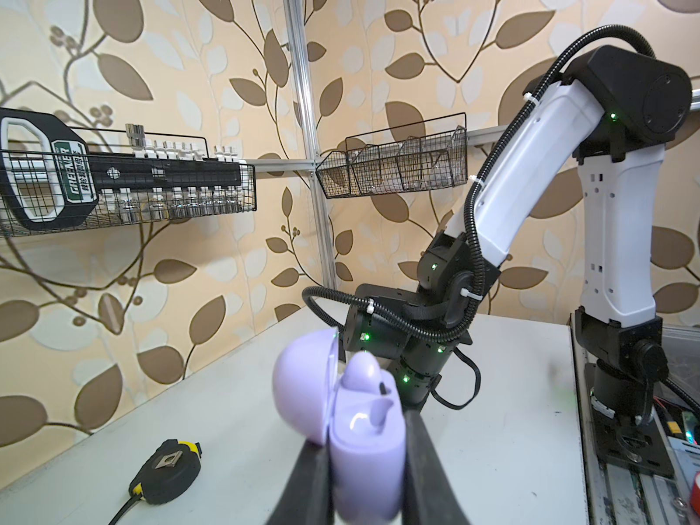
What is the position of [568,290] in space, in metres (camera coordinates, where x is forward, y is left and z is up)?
(0.658, -0.518, -0.062)

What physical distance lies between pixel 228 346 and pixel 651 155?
0.847m

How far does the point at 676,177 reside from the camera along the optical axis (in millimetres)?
517

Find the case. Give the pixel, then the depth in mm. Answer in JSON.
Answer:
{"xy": [366, 436], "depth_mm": 70}

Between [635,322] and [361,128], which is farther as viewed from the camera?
[361,128]

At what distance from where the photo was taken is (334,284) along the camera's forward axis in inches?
42.06

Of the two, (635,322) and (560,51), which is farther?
(560,51)

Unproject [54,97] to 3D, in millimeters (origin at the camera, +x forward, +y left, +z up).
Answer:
(506, 475, 249)

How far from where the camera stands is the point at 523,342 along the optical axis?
0.587m

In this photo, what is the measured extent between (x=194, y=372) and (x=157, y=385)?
0.074m

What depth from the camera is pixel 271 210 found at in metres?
0.867

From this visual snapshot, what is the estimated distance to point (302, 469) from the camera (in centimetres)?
6.4

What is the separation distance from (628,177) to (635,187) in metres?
0.015

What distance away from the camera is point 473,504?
1.050ft

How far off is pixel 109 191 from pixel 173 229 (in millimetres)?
224

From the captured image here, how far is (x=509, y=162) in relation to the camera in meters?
0.286

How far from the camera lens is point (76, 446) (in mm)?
513

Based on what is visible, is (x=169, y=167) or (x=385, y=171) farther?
(x=385, y=171)
